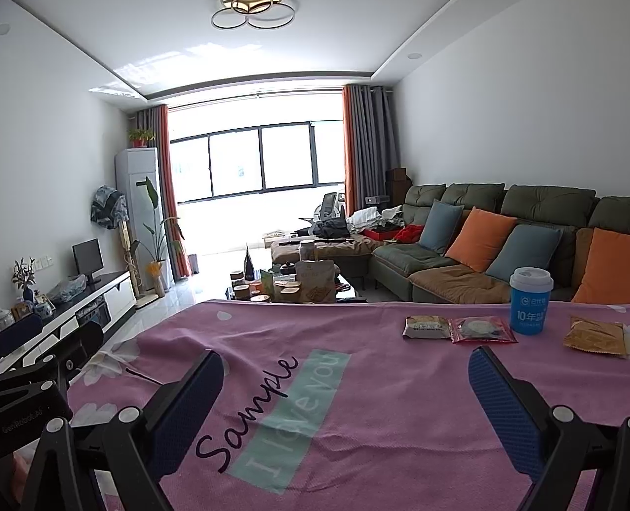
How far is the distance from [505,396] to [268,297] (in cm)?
118.9

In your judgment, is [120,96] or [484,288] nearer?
[484,288]

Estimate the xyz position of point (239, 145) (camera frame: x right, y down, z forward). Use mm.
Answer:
(-1318, -1869, 4851)

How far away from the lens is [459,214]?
198.8cm

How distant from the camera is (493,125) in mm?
1910

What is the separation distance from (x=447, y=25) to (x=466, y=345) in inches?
108.47

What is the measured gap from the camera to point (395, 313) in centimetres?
40.4

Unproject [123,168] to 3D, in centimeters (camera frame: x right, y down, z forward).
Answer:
(-229.2, -103.9, 297.6)

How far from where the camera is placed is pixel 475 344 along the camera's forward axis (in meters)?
0.304

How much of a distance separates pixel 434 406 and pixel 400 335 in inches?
5.30

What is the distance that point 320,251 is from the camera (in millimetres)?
2428

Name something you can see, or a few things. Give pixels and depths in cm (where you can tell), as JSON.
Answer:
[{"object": "golden-brown wrapper", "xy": [594, 337], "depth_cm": 22.9}, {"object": "red-edged clear wrapper", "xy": [482, 330]}, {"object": "dark green sofa", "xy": [555, 218], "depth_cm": 124.3}, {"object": "bright window", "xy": [254, 168]}, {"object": "pink cloth", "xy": [392, 445], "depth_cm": 18.9}, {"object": "cluttered coffee table", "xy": [293, 289], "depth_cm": 115.3}]

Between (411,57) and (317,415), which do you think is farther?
(411,57)

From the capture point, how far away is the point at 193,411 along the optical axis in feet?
0.266

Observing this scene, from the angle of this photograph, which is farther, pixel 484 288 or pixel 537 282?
pixel 484 288

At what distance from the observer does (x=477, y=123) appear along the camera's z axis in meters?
2.117

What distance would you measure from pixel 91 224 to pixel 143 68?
1.659m

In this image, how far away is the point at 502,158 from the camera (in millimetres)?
1883
